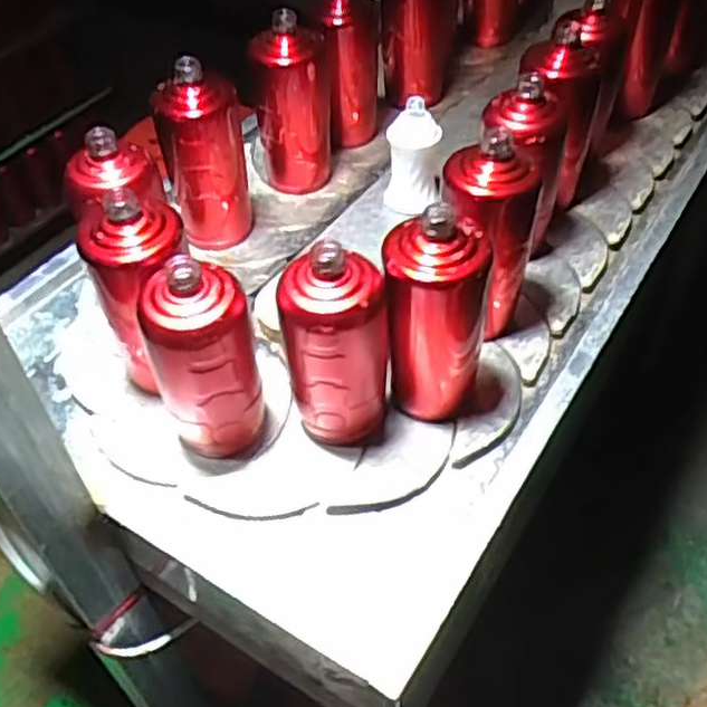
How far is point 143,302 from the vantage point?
0.564 m

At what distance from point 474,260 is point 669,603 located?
0.973 metres

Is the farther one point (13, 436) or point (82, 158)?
point (82, 158)

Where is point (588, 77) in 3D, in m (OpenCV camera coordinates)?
(0.241, -0.283, 0.804)

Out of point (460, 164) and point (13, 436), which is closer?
point (13, 436)

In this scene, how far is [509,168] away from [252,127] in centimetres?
47.3

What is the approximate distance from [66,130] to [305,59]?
149.3cm

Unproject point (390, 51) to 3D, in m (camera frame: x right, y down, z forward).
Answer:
(0.051, -0.415, 1.076)

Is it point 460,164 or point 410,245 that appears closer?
point 410,245

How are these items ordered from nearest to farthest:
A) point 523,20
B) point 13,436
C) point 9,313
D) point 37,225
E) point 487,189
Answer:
point 13,436, point 487,189, point 9,313, point 523,20, point 37,225

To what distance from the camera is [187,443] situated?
664 millimetres

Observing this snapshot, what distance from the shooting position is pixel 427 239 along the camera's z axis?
1.866ft

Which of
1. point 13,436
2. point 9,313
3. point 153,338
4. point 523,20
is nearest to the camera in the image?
point 13,436

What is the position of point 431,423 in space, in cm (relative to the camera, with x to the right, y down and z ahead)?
(6.8, 6.1, 67.8)

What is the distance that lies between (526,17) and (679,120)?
378 millimetres

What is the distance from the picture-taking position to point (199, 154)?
0.784 meters

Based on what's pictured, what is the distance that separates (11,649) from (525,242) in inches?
43.18

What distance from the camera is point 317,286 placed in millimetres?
557

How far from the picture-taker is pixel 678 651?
4.059 feet

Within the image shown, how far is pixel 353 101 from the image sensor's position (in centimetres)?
100.8

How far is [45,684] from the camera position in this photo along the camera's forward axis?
1.217 m

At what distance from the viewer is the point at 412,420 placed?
0.680 m

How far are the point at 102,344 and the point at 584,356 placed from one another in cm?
46.2
